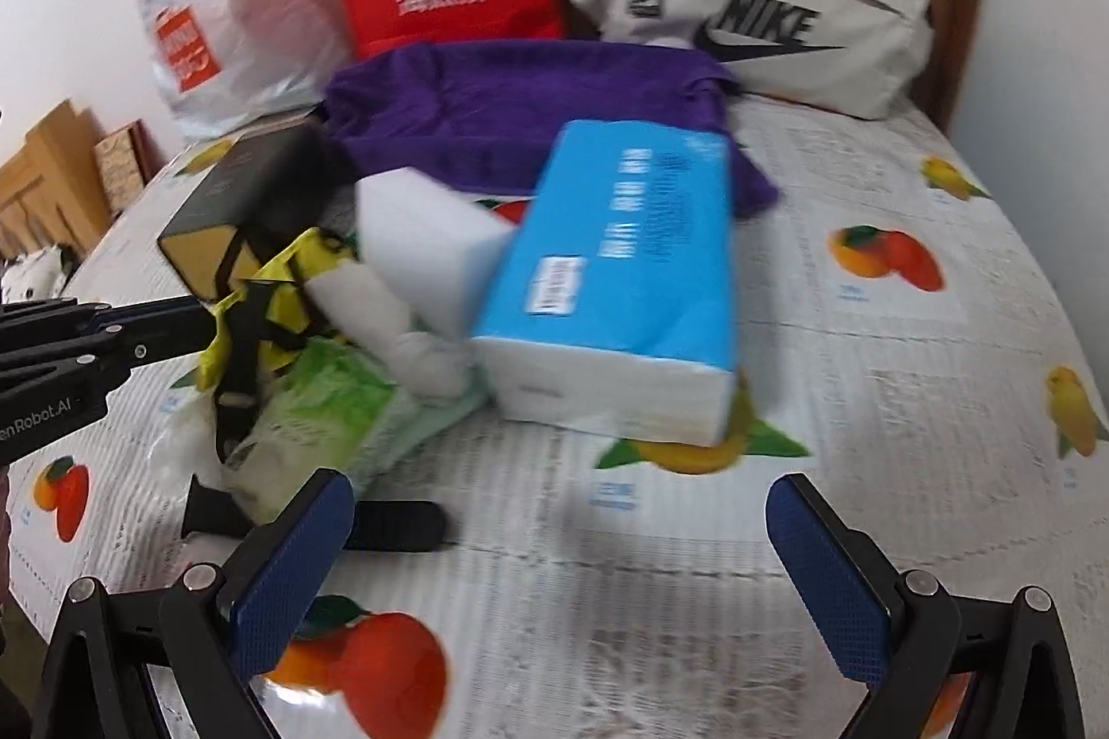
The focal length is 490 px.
Which vertical edge of the frame is the closest one to the white plastic bag at (x=242, y=43), right or left? left
If the camera panned right, would the white plastic bag at (x=242, y=43)'s distance from the centre of the view grow? yes
